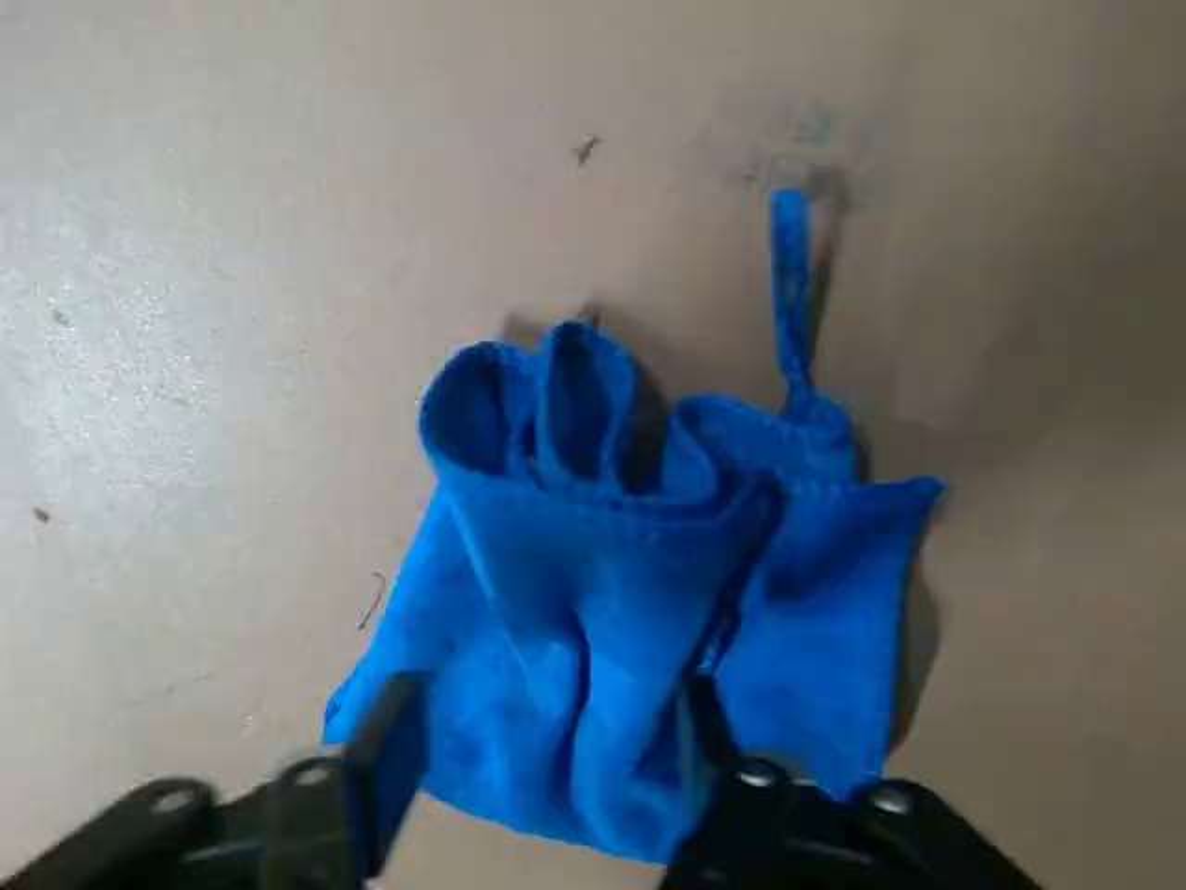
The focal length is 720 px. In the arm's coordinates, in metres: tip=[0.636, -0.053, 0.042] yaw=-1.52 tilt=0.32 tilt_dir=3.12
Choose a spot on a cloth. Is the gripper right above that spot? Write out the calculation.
Cloth: pixel (610, 559)
Going straight down, the gripper lands at: (558, 680)
Offset right in the image ≈ 0.012 m
Offset up in the image ≈ 0.035 m
Image right, in the arm's axes = (cos(yaw), sin(yaw)) = (cos(-1.52), sin(-1.52)) = (0.051, -0.999)
Image up, in the arm's axes = (-sin(yaw), cos(yaw)) = (0.999, 0.051)
Move = offset right × image right + offset up × image up = 0.012 × (0.051, -0.999) + 0.035 × (0.999, 0.051) = (0.036, -0.010) m
New position = tip + move = (0.636, -0.053) + (0.036, -0.010) = (0.672, -0.063) m
Length of the move = √(0.036² + (-0.010)²) = 0.037 m
Lined up (within 0.02 m)? 0.037 ≥ 0.02, so no
